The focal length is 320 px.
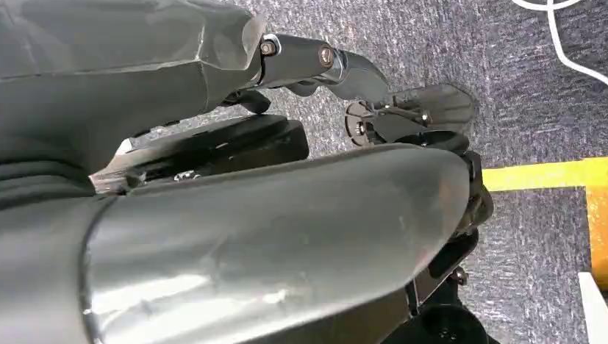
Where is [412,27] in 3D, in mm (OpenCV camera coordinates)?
(185, -248, 535)

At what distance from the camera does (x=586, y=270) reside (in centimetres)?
51.5

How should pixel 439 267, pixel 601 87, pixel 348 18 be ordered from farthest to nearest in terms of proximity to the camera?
pixel 348 18 → pixel 601 87 → pixel 439 267

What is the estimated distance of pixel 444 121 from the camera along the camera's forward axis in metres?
0.545

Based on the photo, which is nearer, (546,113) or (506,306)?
(546,113)

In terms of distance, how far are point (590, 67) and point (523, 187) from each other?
19.8 cm

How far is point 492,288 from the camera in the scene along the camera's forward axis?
0.608 m

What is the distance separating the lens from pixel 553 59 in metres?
0.452

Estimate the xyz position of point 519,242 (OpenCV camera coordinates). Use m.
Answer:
(0.388, 0.128, 0.555)

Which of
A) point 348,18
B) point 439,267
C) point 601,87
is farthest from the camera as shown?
point 348,18

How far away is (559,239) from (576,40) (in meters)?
0.318

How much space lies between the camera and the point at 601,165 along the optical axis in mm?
462

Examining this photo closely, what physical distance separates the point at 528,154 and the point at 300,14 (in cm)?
48.5

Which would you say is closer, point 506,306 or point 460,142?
point 460,142

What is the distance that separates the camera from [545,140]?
0.488 m

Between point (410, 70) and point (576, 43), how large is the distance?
0.756ft

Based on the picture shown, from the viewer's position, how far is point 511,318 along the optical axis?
607 millimetres

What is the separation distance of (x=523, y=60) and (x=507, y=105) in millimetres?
69

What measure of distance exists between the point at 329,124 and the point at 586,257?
0.507 meters

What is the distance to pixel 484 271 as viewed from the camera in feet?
1.983

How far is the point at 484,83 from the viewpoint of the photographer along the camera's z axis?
0.506 meters

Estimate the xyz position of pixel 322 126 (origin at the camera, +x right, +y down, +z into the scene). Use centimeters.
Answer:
(4.0, -9.9, 67.9)

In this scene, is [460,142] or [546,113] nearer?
[460,142]
